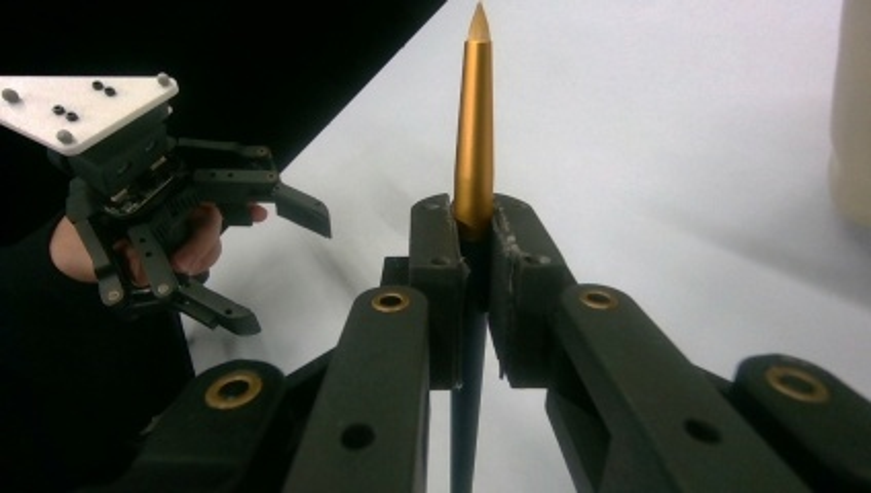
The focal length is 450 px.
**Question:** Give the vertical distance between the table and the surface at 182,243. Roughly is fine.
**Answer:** 95 millimeters

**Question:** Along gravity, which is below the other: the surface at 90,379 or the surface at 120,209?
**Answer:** The surface at 90,379

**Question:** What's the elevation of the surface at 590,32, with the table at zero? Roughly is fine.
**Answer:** 0 millimeters

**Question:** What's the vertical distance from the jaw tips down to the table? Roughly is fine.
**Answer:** 114 millimeters

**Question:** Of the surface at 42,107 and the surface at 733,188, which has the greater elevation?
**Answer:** The surface at 42,107

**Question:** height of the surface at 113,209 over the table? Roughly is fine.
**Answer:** 139 millimeters

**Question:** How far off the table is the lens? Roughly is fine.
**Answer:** 196 millimeters

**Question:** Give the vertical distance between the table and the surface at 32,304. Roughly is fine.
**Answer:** 120 millimeters

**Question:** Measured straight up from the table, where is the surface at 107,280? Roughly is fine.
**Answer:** 125 millimeters

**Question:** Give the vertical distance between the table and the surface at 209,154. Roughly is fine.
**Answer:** 119 millimeters

